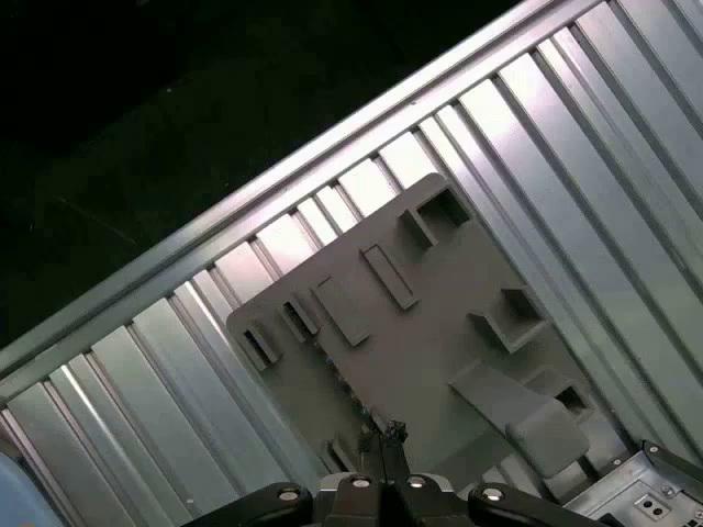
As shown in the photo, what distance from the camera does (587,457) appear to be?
0.343 metres

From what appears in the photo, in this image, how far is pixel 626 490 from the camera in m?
0.320

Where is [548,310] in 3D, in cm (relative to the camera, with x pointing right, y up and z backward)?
(16.0, -3.3, -35.0)

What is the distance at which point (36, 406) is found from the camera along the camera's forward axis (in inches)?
13.69

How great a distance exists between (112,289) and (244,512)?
300 mm

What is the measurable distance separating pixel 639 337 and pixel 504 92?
0.744 feet

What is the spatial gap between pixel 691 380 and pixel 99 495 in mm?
481

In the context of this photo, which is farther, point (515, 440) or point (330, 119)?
point (330, 119)

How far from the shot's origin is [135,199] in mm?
1139

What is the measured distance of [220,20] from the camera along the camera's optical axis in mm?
1143

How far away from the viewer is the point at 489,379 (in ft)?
0.961

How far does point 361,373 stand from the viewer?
33.3cm

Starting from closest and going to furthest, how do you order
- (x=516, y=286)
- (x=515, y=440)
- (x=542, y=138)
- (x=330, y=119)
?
(x=515, y=440), (x=516, y=286), (x=542, y=138), (x=330, y=119)

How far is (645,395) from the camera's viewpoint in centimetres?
34.4

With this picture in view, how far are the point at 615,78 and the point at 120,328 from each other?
0.454 m

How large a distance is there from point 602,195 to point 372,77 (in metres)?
0.912

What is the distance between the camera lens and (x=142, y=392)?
34.8 centimetres

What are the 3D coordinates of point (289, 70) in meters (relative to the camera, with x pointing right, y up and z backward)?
(-0.159, 0.522, -1.138)

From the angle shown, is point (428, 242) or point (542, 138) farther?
point (542, 138)

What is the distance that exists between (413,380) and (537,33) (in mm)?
300

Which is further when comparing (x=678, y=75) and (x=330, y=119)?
(x=330, y=119)

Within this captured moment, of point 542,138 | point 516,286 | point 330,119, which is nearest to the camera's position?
point 516,286

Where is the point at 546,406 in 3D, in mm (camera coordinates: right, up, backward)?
(95, -66, -209)
